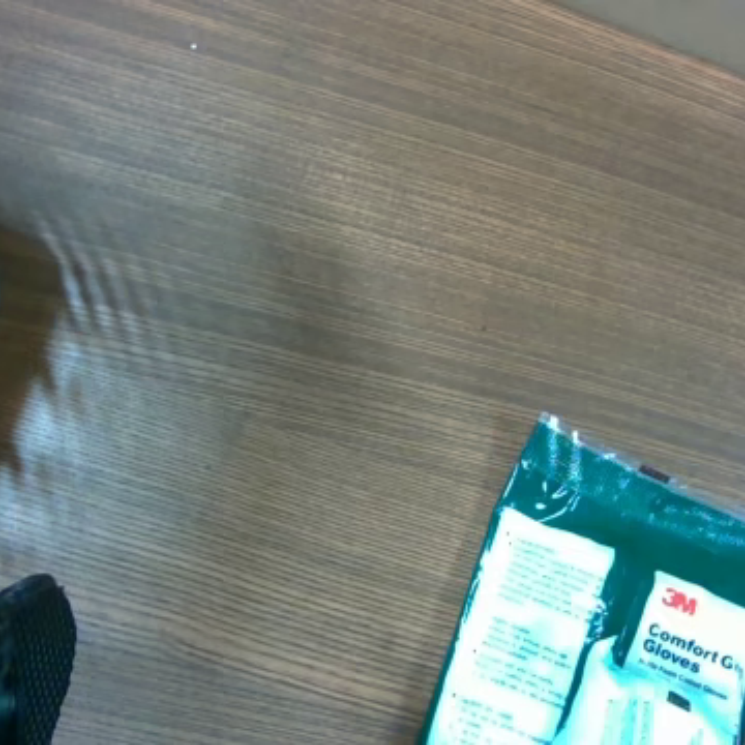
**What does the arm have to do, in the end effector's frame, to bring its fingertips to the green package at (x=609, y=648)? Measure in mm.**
Right: 78 mm, then down: 155 mm, then forward: 131 mm

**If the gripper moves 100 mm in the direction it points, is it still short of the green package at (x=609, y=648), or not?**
Yep

